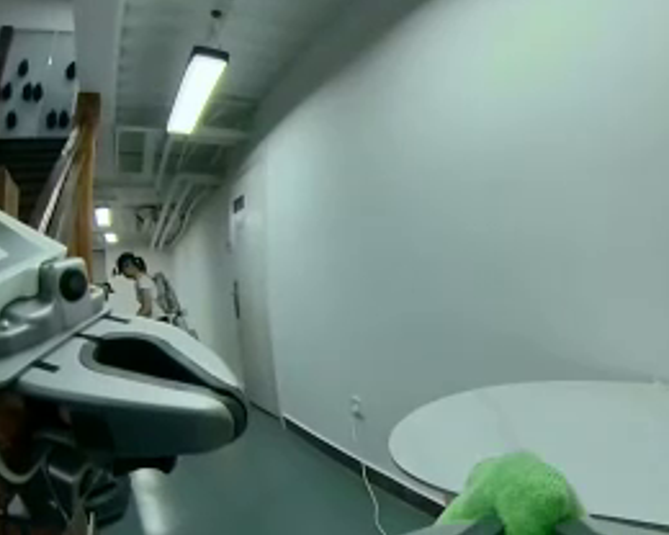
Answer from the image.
- Depth estimate for the point at (454, 186), please. (in cm) Roughly is fine.
- 132 cm
- Let me know the depth of the point at (497, 137). (in cm) Roughly is fine.
- 114 cm
- Depth to the point at (412, 222), please. (in cm) Roughly is fine.
- 153 cm
- I'm trying to tell which is farther from the camera, the point at (508, 320) or the point at (402, 384).
- the point at (402, 384)
- What is the true 3D distance from the point at (402, 384) to the point at (346, 345) (cm)? Roughly is fine.
- 50 cm
- distance the point at (250, 448) and the point at (508, 320)
(in cm) Roughly is fine.
- 223 cm
- Estimate depth: the point at (346, 345). (in cm) Roughly is fine.
- 205 cm
- From this vantage point, how far off is the point at (250, 448) (cm)? Roughly is fine.
- 269 cm
